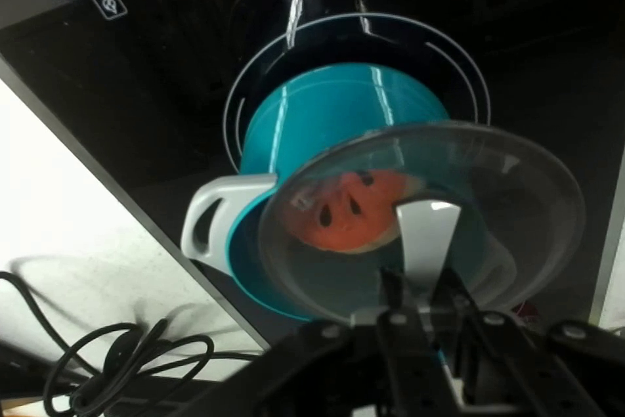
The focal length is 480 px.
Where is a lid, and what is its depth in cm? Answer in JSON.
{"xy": [428, 196], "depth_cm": 14.5}
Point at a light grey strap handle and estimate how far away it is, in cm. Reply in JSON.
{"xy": [236, 189], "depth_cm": 17.4}
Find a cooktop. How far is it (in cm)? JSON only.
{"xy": [148, 71], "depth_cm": 23.6}
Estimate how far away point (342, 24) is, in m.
0.21
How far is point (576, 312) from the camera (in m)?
0.43
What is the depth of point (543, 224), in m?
0.16
